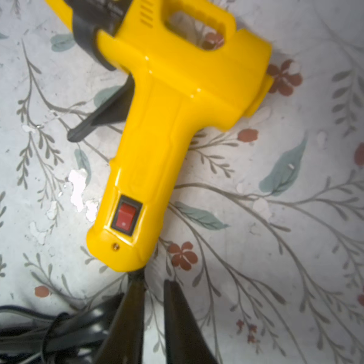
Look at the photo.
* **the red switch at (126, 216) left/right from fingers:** left 1.2 cm
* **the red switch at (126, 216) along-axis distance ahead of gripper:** 1.1 cm
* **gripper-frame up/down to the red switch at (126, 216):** up 3.4 cm
